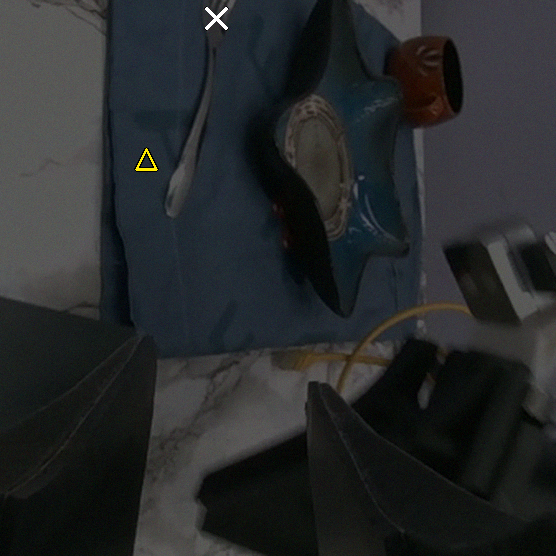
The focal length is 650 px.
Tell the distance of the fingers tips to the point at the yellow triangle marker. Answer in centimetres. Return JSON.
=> {"estimate_cm": 19.8}
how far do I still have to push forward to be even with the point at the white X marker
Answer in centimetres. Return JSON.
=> {"estimate_cm": 28.3}
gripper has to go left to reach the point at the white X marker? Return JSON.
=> {"estimate": true}
